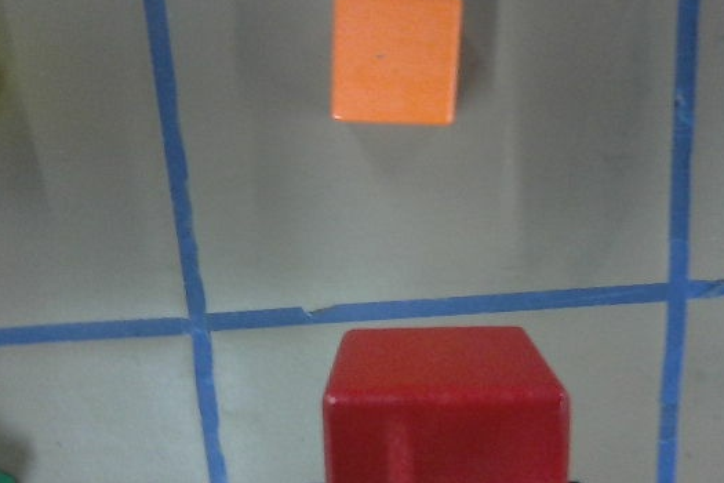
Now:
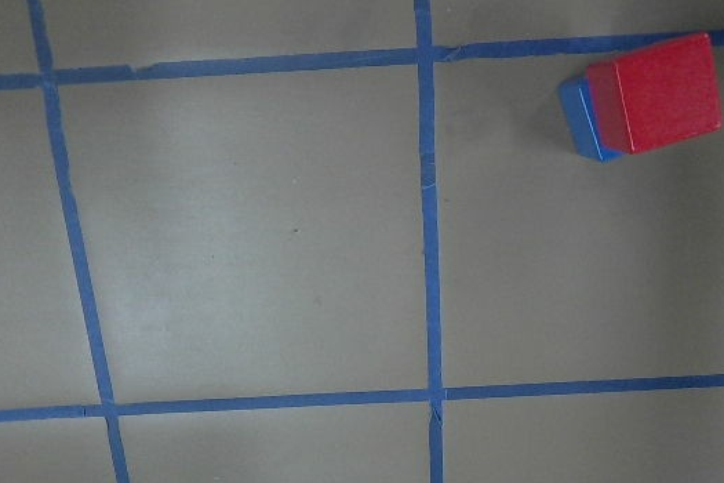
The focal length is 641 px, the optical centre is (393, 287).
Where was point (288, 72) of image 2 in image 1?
[502, 313]
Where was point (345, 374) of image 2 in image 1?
out of view
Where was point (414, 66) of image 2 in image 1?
[663, 305]
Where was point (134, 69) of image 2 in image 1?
[308, 312]
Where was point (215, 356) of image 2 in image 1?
out of view
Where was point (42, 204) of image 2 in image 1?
[183, 466]
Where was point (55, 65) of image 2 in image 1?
[209, 309]
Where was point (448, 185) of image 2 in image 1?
[693, 439]
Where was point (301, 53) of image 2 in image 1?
[520, 291]
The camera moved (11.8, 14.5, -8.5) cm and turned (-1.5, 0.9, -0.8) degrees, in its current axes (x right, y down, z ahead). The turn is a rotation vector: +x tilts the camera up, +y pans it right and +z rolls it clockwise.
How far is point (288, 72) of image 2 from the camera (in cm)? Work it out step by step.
In image 1: (502, 313)
Lens distortion: small
With the camera's turn undone = (502, 313) rotated by (1.5, -0.9, 0.8) degrees = (491, 298)
Parallax in y = 298 - 72 = 226 px
Pixels from centre = 298 - 287 = 11 px
Depth = (focal length * move down - pixels from centre * move ahead) / parallax = (641 * 14.5 - 11 * (-8.5)) / 226 = (9294.5 - (-93.5)) / 226 = 9388 / 226 = 41.5 cm
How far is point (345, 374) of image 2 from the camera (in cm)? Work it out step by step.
In image 1: out of view, so can't triangulate
Depth: about 47.5 cm
